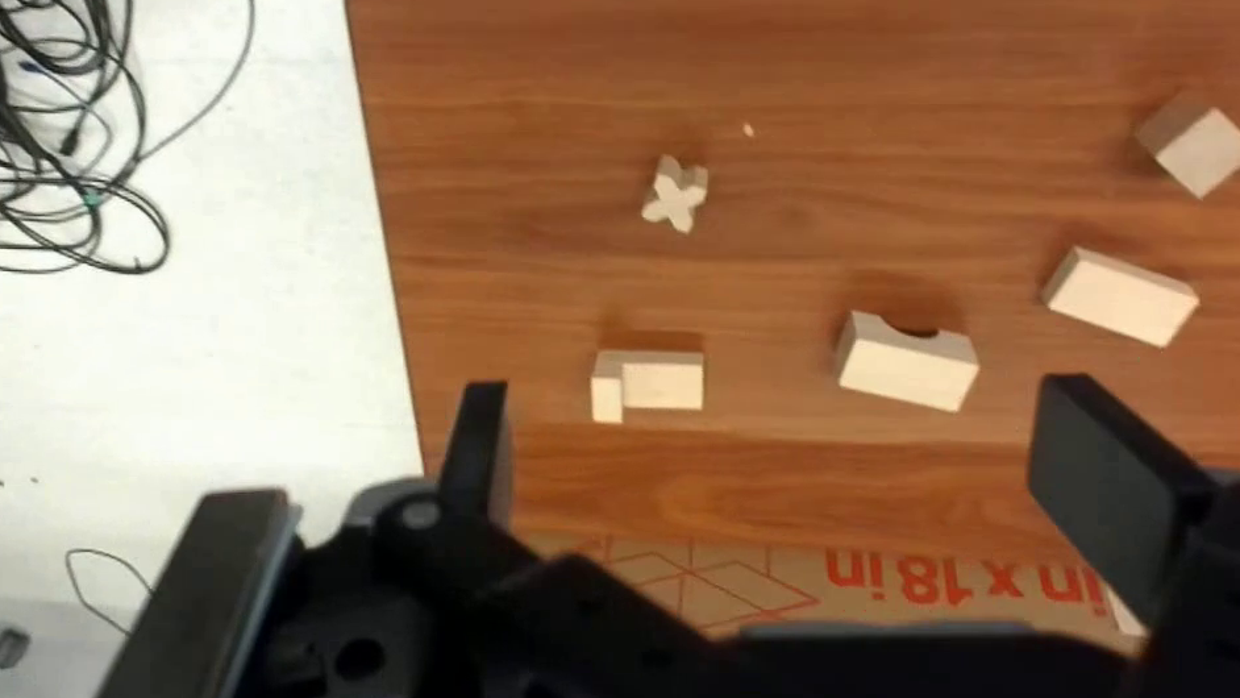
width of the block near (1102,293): 3 cm
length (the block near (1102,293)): 6 cm
